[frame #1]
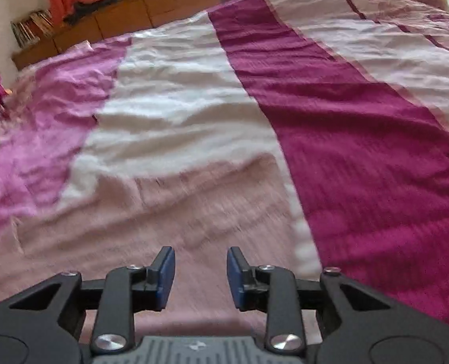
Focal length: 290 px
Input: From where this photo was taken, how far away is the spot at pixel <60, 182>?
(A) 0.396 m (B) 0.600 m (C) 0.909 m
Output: A
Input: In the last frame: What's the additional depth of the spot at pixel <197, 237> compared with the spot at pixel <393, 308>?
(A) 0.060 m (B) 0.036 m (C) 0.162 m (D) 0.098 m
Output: C
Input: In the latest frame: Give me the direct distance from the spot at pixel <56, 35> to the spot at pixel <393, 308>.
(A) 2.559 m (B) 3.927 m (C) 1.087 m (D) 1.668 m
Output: A
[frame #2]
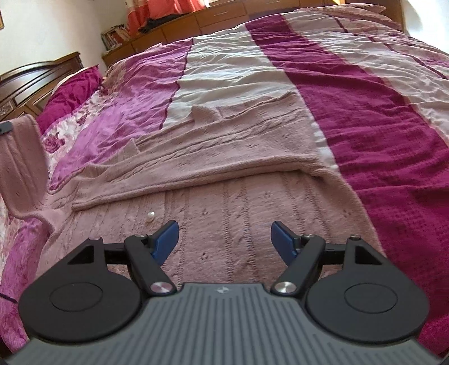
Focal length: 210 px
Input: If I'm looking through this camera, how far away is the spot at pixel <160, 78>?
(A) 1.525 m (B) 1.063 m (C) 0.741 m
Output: C
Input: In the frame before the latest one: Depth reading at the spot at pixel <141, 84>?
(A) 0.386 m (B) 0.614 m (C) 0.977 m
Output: B
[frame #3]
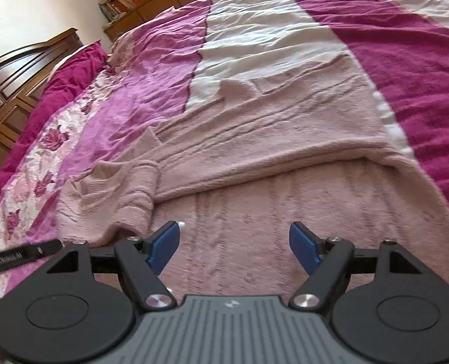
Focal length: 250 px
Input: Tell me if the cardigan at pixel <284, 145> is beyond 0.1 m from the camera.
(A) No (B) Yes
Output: B
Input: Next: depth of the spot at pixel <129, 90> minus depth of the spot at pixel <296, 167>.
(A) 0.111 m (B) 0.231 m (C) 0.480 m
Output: C
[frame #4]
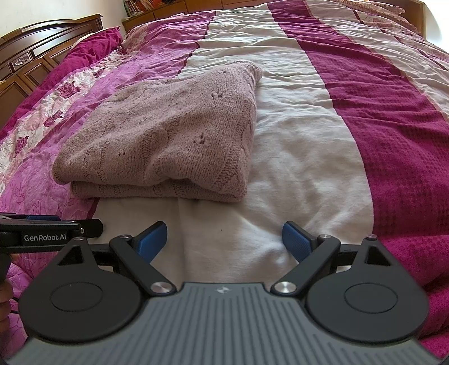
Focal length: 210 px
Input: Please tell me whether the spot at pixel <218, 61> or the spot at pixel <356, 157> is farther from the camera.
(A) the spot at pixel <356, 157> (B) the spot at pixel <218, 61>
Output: B
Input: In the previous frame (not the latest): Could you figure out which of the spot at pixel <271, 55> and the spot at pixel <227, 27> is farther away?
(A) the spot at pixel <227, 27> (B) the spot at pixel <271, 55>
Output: A
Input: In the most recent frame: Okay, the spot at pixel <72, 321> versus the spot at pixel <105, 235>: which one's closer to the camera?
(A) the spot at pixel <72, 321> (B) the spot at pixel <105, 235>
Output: A
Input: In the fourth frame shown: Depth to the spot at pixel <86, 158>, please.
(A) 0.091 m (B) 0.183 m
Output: B
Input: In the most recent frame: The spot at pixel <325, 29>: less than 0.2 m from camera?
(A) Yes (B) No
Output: B
